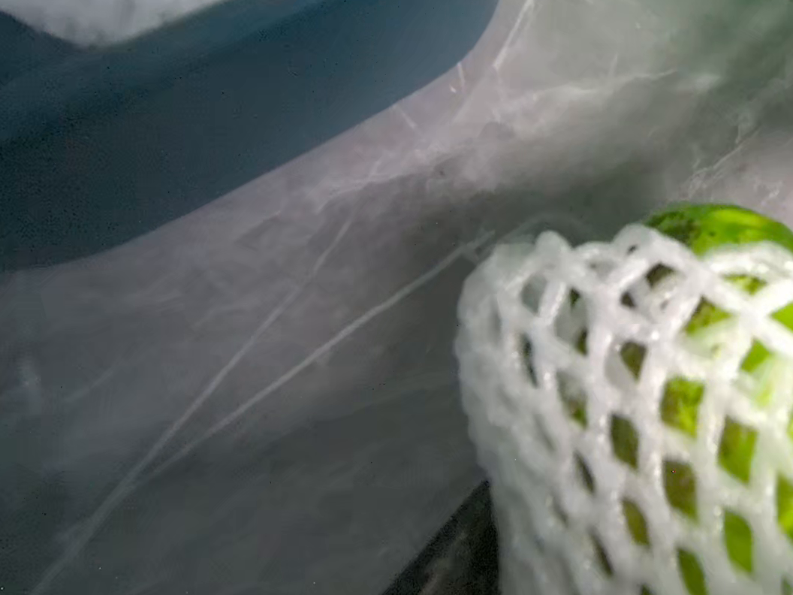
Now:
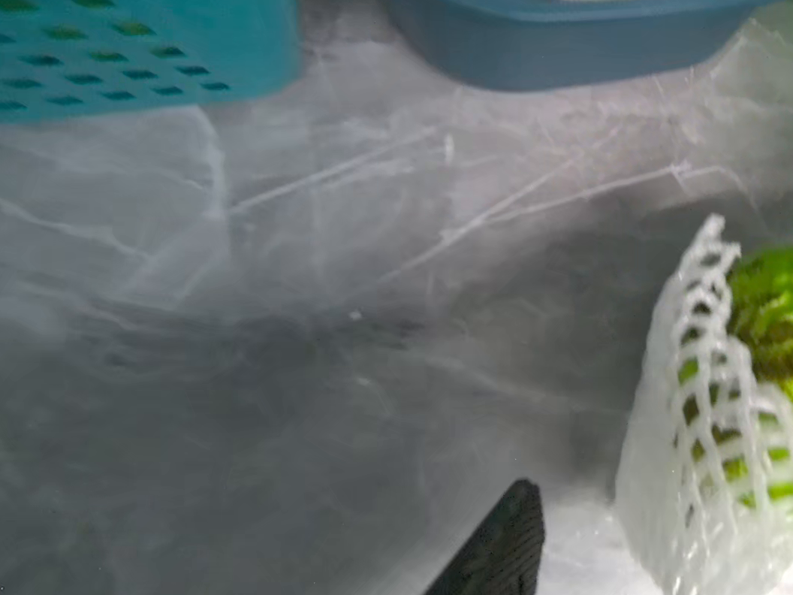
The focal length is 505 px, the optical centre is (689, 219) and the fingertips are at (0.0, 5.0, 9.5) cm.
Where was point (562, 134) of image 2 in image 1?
[249, 271]
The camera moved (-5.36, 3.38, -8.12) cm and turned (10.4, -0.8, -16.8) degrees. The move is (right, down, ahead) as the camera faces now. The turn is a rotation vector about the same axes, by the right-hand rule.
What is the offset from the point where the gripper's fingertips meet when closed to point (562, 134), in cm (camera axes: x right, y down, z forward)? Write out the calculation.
Same point in image 1: (249, 271)
Lens distortion: small
Without the rotation = (249, 271) rotated by (-10.4, 0.8, 16.8) degrees = (247, 233)
Disparity in x = 247 - 562 = -315 px
Pixels from centre = 247 - 689 = -442 px
Depth = (focal length · move right - pixels from centre · move ahead) / disparity = (505 · (-5.36) - (-442) · (-8.12)) / (-315) = (-2706.8 - 3589.04) / (-315) = -6295.84 / (-315) = 20.0 cm
Right of the camera ≈ -5.1 cm
Down from the camera ≈ -3.1 cm
From the fingertips = (right, down, depth) - fingertips = (-5.1, -3.1, 20.0) - (0.0, 5.0, 9.5) = (-5.1, -8.1, 10.5) cm
Between the fingers? no
